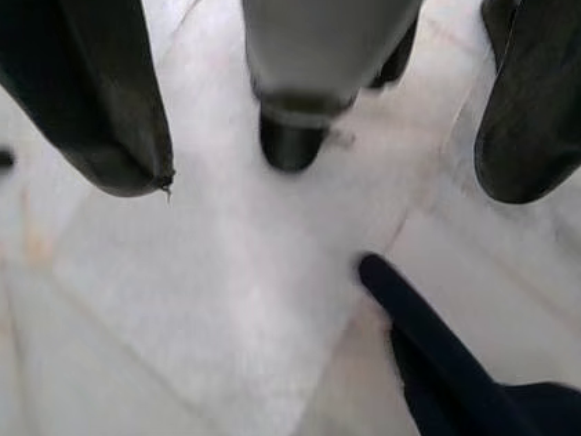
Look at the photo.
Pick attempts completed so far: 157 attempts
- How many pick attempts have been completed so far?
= 157 attempts have been completed so far.
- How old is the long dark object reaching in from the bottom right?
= I can't tell its age from the photo.
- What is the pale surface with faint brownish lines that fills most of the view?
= It is a marble or marble-look tiled surface.
- How far away does the marble floor at <151, 345> sit from the point where this was shot (centimetres)? Just the number.
= 58.8
- What's the depth to the spot at pixel <315, 420> (centimetres)? Just the number.
= 58.4
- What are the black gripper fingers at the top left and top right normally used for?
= gripping and holding things
